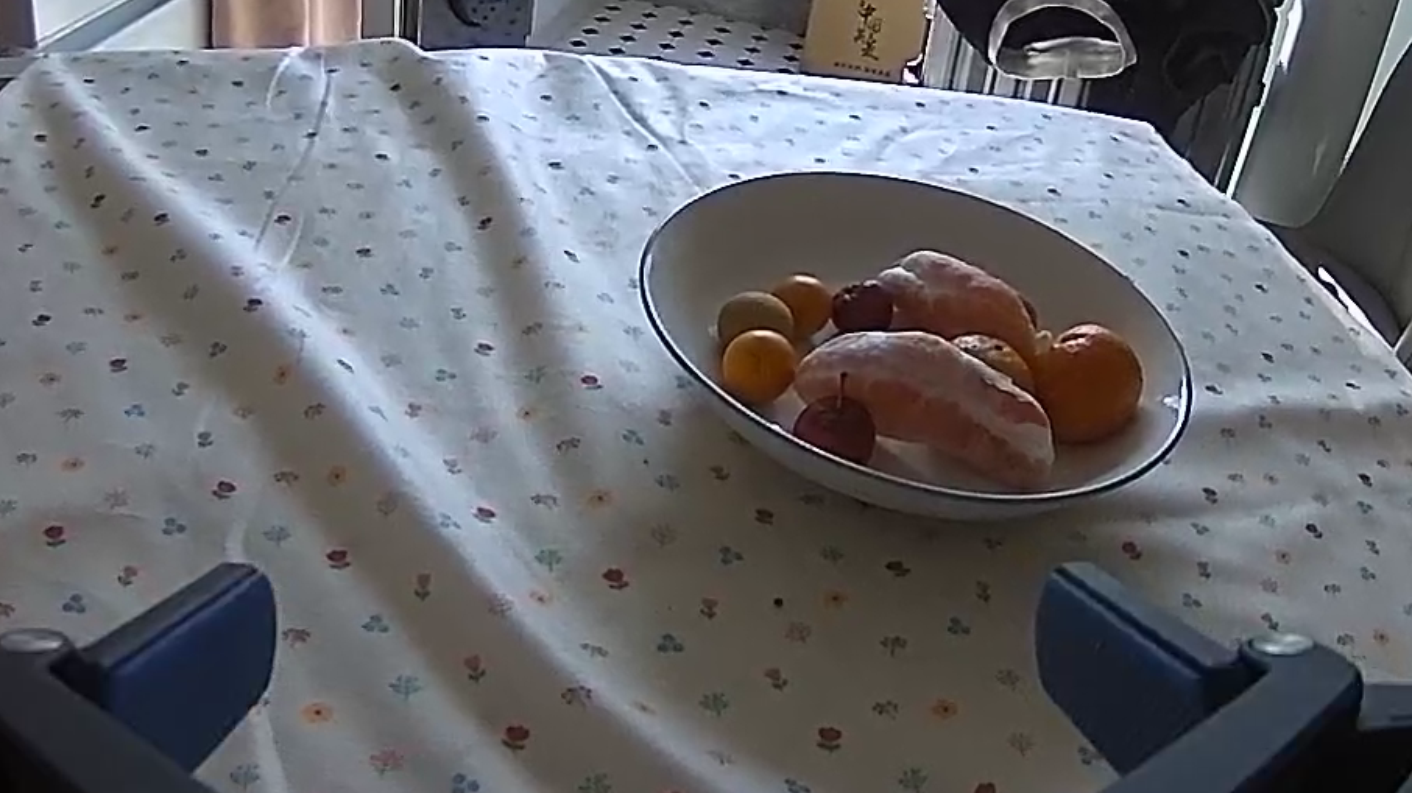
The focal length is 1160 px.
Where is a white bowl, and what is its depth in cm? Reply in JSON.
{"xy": [833, 225], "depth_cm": 49.1}
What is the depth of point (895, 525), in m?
0.374
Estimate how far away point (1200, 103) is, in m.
1.393
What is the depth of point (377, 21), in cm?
179.2
